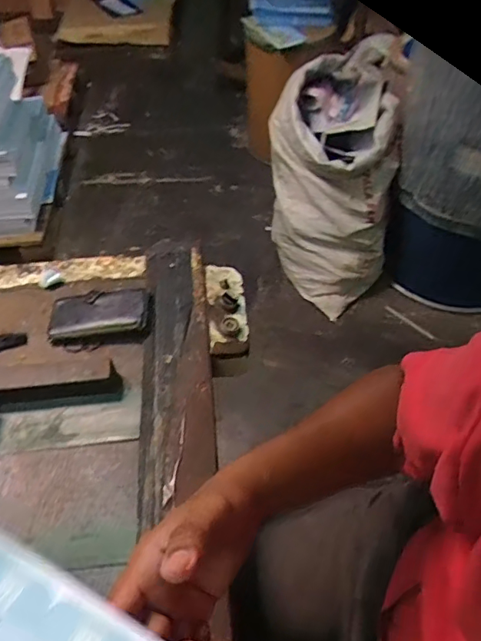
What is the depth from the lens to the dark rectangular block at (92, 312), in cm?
78.6
